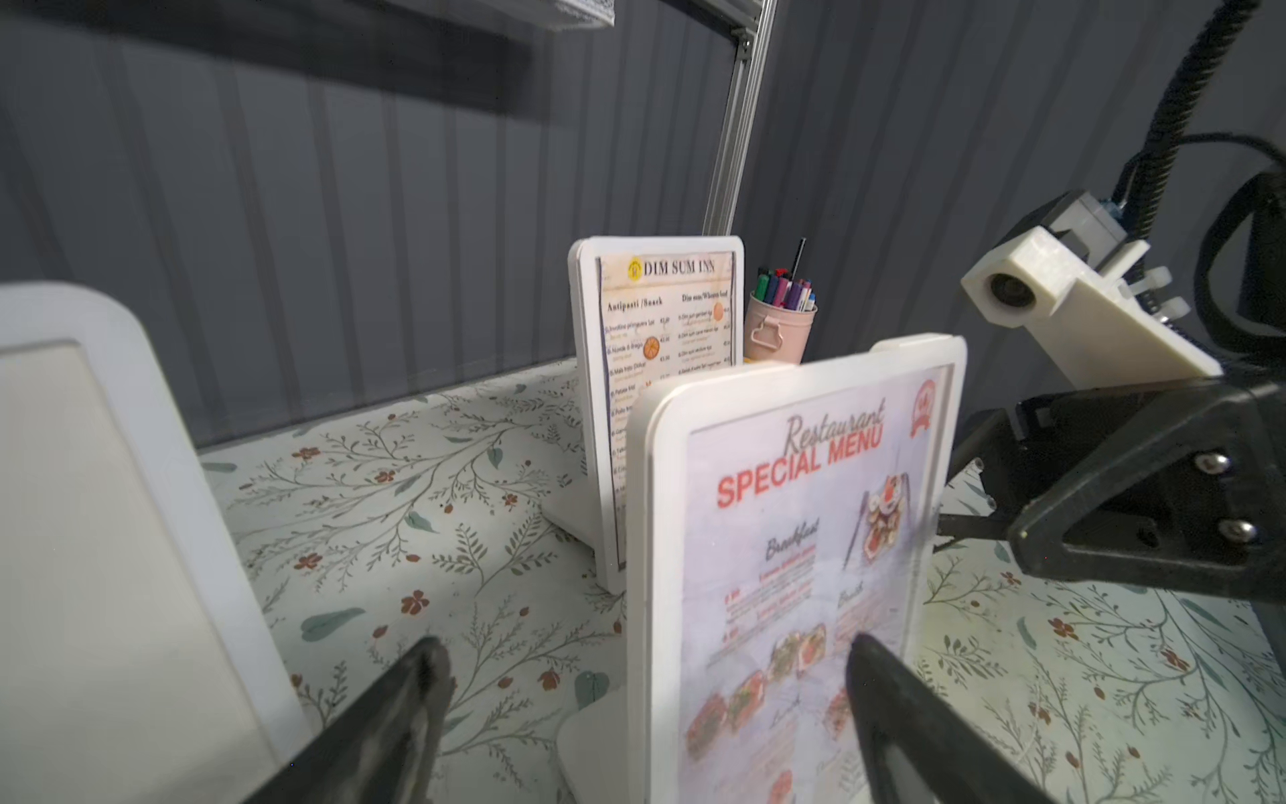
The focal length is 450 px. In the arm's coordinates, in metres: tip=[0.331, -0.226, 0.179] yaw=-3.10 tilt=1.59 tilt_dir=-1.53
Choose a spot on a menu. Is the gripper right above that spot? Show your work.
Menu: at (810, 478)
Spot straight below the gripper: below the picture
Error right in the picture ≈ 0.051 m
Error up in the picture ≈ 0.053 m
Picture right, in the arm's axes = (cos(yaw), sin(yaw)) = (cos(-3.10), sin(-3.10)) = (-0.999, -0.042)
Picture up, in the arm's axes = (-sin(yaw), cos(yaw)) = (0.042, -0.999)
Move = error right · picture right + error up · picture up = 0.051 · (-0.999, -0.042) + 0.053 · (0.042, -0.999) = (-0.049, -0.055) m
New position = tip + move = (0.331, -0.226) + (-0.049, -0.055) = (0.282, -0.281) m
Length of the move = √((-0.049)² + (-0.055)²) = 0.074 m
Lined up (within 0.02 m)? 0.074 ≥ 0.02, so no
